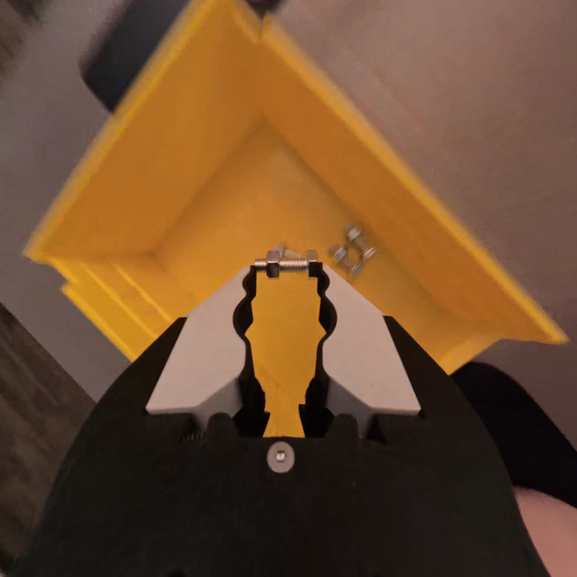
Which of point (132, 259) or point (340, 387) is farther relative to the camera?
point (132, 259)

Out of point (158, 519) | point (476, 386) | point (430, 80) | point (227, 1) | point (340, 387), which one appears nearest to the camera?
point (158, 519)

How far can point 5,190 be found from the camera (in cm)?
28.2

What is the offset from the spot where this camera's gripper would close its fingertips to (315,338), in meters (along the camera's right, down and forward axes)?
(0.029, 0.068, 0.106)

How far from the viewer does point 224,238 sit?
255 mm

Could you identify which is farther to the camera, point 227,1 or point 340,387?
point 227,1

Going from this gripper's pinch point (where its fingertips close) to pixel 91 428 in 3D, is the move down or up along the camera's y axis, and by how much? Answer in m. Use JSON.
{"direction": "down", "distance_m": 0.049}

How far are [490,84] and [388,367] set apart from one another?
278 mm

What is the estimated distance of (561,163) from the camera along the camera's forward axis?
20.9cm

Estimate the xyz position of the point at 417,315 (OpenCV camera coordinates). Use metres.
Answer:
(0.128, 0.027, 0.241)

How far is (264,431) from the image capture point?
8.66 inches

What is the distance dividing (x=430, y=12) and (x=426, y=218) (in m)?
0.204

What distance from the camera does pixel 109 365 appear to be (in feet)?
0.982

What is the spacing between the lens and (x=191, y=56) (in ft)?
0.477

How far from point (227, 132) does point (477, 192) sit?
0.233 m

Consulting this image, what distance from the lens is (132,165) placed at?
0.569 ft

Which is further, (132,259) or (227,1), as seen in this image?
(132,259)

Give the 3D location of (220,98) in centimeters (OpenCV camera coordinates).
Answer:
(-5.2, -14.3, 18.3)

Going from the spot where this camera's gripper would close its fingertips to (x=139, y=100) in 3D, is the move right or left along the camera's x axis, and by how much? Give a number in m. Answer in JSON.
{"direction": "left", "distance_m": 0.088}

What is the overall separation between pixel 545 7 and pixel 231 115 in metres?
0.266

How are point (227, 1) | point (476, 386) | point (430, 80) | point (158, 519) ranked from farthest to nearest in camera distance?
1. point (476, 386)
2. point (430, 80)
3. point (227, 1)
4. point (158, 519)

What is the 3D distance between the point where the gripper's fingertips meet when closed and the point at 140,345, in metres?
0.131

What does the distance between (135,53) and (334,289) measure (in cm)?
31.8

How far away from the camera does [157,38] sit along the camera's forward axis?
23.5 centimetres

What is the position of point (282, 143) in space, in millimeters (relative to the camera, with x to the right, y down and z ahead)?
(-6, -140, 234)

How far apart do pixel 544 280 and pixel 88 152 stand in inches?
18.80

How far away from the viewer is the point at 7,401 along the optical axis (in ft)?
4.261
